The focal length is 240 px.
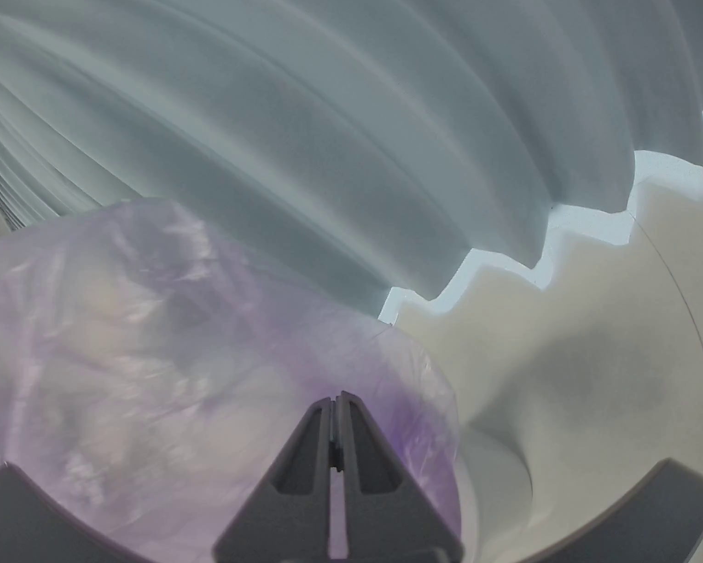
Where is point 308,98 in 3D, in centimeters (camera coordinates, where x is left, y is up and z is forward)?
(6.2, 27.2, 29.9)

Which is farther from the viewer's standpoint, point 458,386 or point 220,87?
point 458,386

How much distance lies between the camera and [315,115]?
12.24 inches

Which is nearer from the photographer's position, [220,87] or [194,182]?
[220,87]

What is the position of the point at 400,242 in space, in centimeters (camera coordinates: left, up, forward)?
(-8.8, 7.0, 42.4)

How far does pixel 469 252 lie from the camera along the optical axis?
1.571ft

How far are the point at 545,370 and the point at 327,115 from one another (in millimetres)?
485

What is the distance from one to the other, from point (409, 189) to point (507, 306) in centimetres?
26.1

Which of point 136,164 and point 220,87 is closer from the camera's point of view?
point 220,87

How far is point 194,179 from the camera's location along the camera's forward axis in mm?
386

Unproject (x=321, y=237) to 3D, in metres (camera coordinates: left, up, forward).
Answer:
(0.067, 0.097, 0.525)

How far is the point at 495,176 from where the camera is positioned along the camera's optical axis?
0.259m

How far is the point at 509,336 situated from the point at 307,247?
0.424 m

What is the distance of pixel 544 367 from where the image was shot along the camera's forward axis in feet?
0.881

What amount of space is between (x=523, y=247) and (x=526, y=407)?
0.788 feet

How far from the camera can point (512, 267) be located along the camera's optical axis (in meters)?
0.386

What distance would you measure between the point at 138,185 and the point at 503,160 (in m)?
0.619

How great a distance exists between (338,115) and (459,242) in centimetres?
32.8

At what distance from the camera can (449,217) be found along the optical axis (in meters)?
0.431

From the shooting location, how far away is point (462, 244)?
465 millimetres

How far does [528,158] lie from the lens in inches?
10.52
